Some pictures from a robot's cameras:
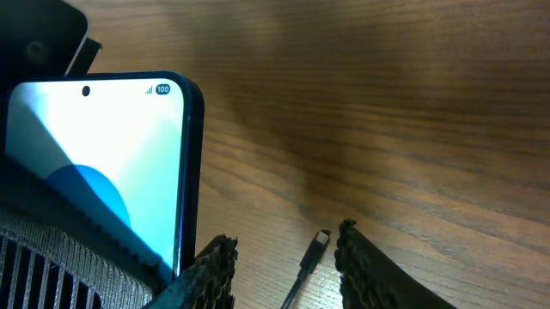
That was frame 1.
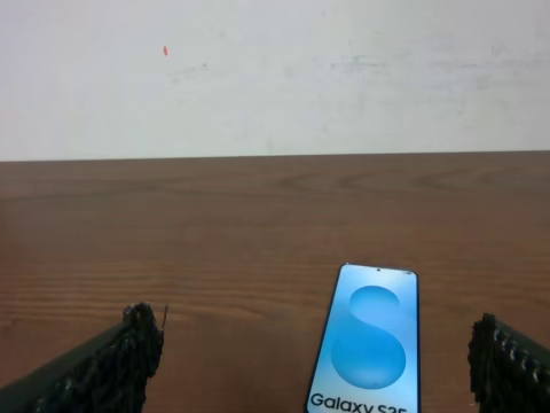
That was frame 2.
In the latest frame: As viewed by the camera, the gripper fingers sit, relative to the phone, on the left.
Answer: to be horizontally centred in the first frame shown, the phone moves right.
